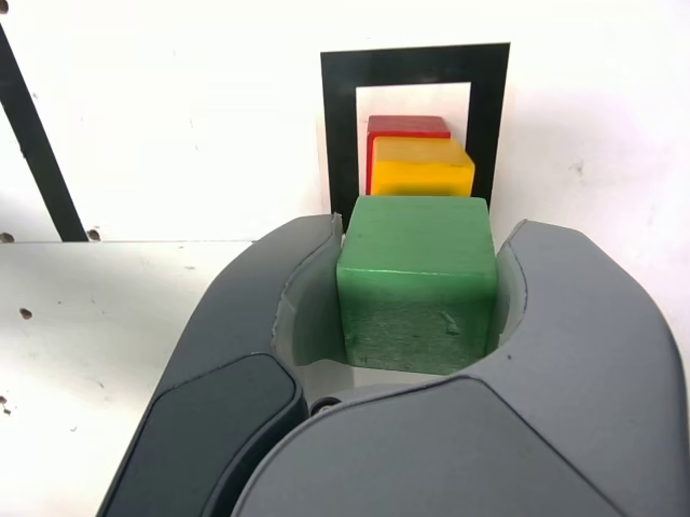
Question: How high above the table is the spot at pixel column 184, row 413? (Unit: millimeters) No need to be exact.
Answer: 200mm

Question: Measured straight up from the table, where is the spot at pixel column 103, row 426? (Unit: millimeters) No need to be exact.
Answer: 0mm

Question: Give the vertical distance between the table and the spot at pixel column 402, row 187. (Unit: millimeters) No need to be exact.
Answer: 83mm

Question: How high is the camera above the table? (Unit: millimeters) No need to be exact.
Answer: 245mm

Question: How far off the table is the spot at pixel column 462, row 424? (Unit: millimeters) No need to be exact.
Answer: 206mm

